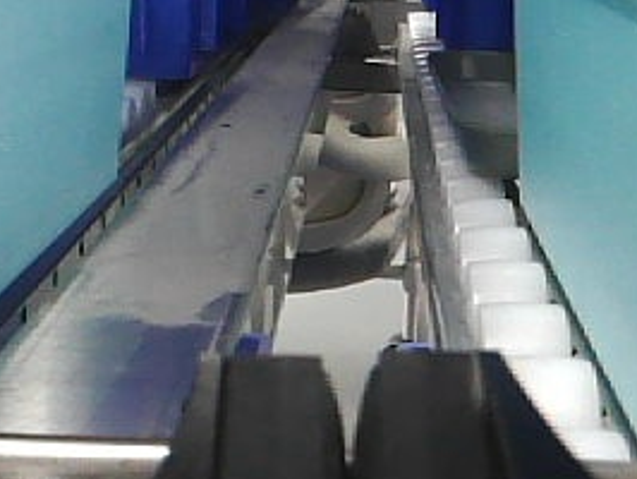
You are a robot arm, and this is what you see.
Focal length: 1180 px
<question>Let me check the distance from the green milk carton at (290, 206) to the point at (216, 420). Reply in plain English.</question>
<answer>The camera can't see the green milk carton from here.</answer>
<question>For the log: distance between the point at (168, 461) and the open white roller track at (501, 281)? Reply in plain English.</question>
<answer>The 3D distance between the point at (168, 461) and the open white roller track at (501, 281) comes to 28.4 cm.</answer>
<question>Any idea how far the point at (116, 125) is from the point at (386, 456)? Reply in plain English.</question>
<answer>A string stretched from the point at (116, 125) to the point at (386, 456) would measure 38.3 cm.</answer>
